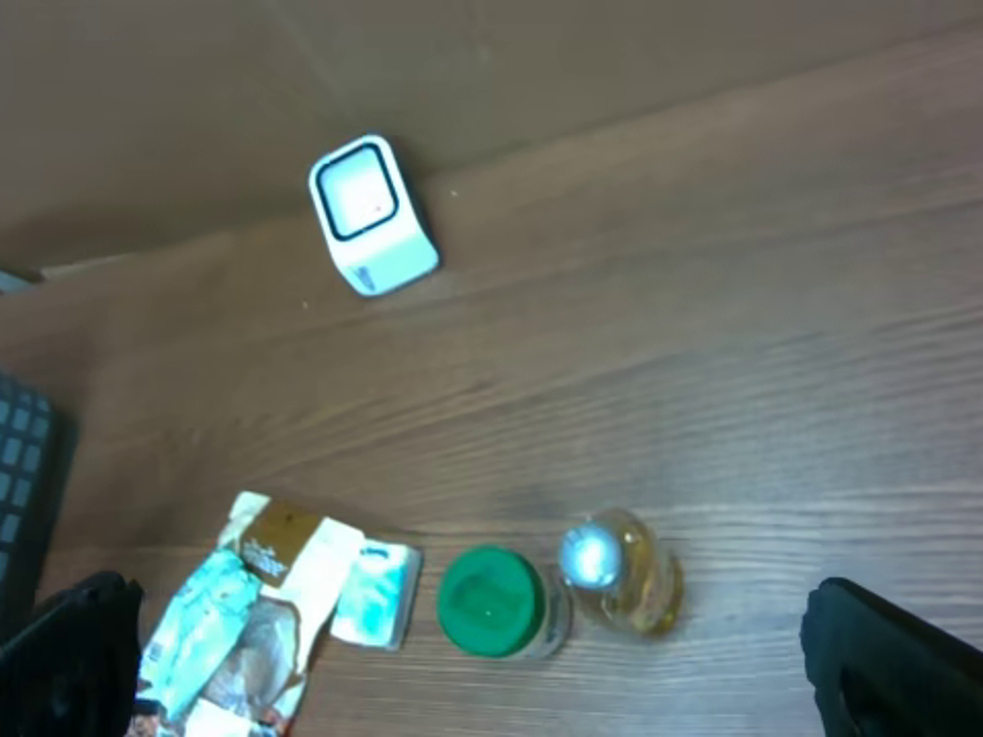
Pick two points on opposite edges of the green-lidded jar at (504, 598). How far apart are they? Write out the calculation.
Actual size ~ 6.3 cm
Edges: (504, 549), (504, 658)
Apparent size = 658 - 549 = 109 px
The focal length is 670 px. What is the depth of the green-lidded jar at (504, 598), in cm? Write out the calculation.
Distance = focal length * actual size / apparent size = 670 * 6.3 / 109 = 38.7 cm
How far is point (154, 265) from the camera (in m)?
0.839
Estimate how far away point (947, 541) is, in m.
0.399
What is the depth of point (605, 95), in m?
0.611
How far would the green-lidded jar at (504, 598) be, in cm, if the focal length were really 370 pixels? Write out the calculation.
Distance = focal length * actual size / apparent size = 370 * 6.3 / 109 = 21.4 cm
